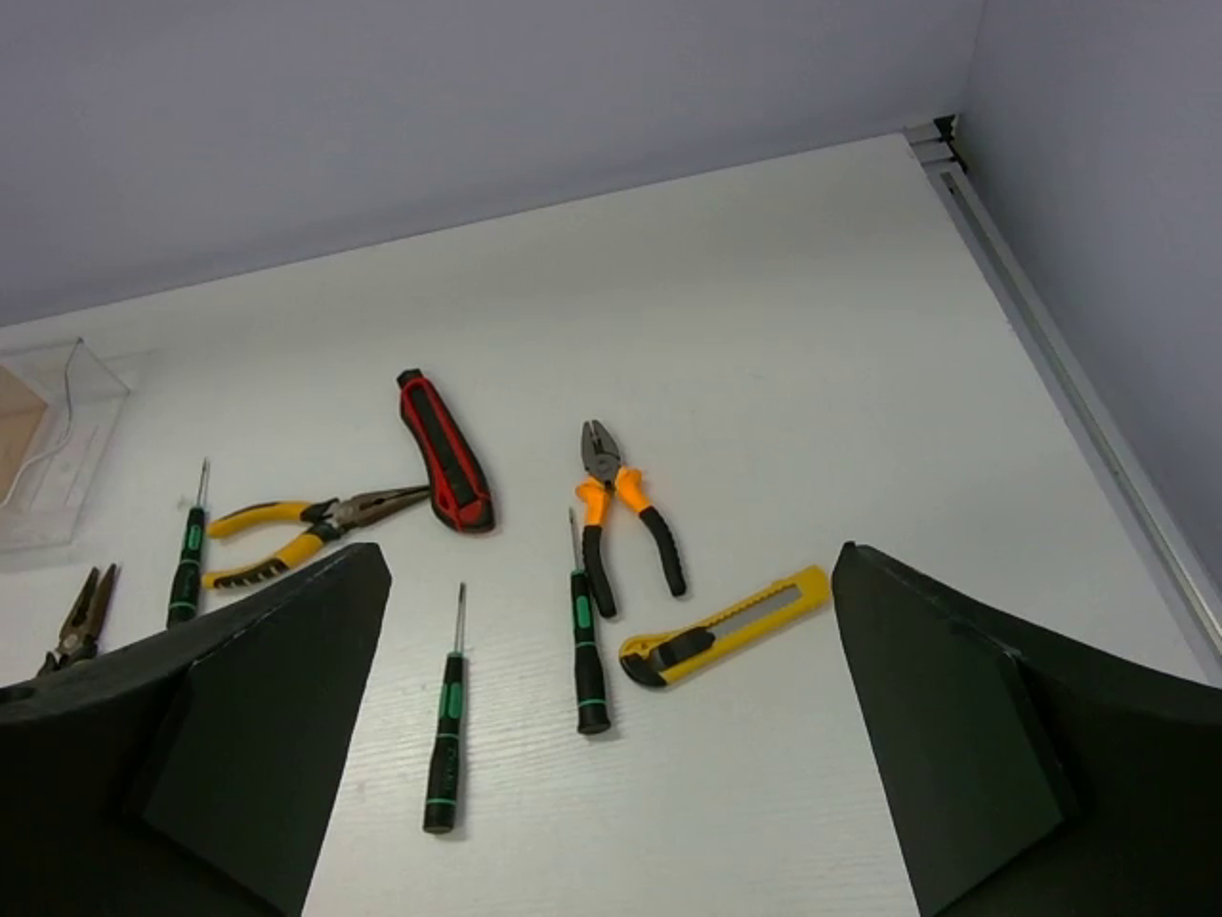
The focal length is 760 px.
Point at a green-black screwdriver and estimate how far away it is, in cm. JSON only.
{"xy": [447, 746], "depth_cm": 41.0}
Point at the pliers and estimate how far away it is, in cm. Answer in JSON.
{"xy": [608, 478], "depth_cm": 48.8}
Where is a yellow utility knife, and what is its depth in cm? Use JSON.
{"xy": [655, 660], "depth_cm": 41.7}
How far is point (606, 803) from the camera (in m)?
0.39
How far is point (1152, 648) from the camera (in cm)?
38.2
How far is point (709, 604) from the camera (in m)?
0.44
